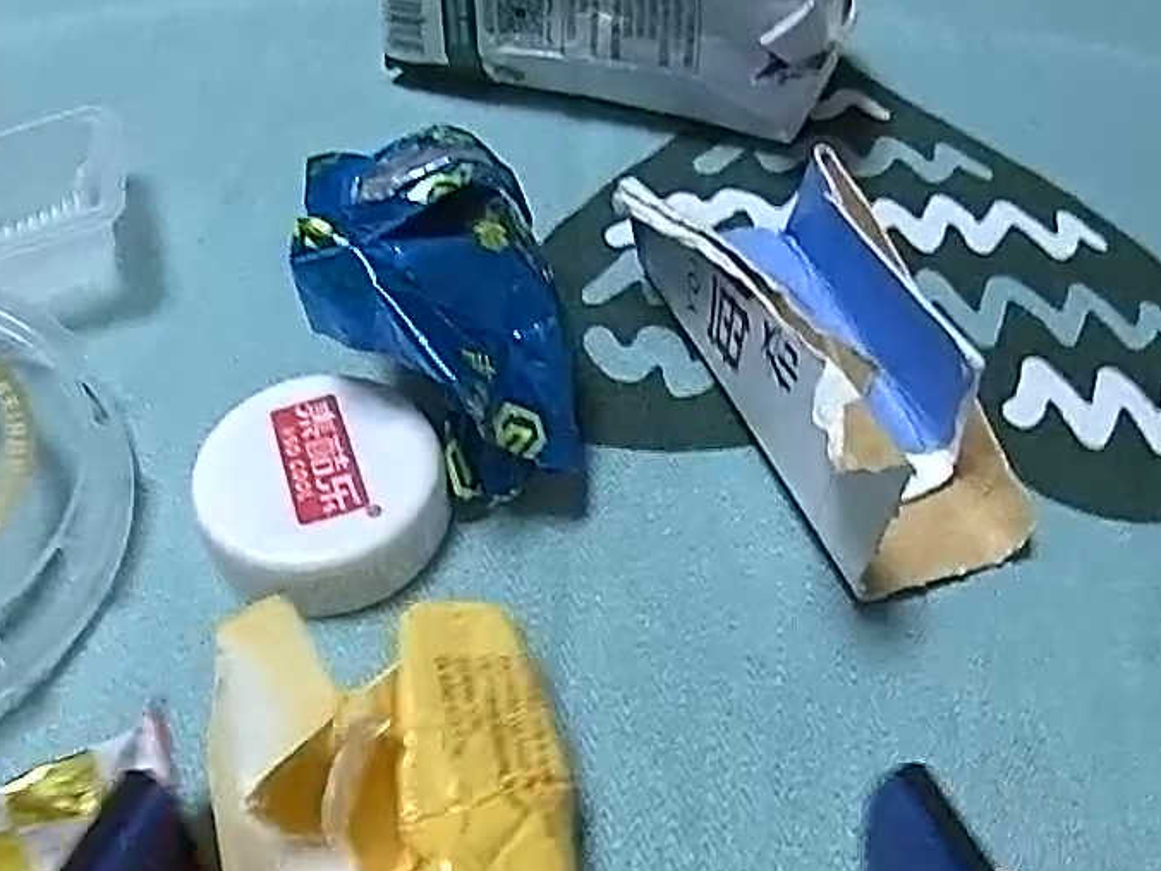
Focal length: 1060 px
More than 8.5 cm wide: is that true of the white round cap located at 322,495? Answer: no
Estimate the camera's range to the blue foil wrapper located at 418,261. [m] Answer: The camera is 0.144 m from the blue foil wrapper located at 418,261.
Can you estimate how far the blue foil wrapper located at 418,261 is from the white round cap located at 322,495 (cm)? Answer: Looks like 3.6 cm.
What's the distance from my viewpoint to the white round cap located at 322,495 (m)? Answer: That's 0.152 m.
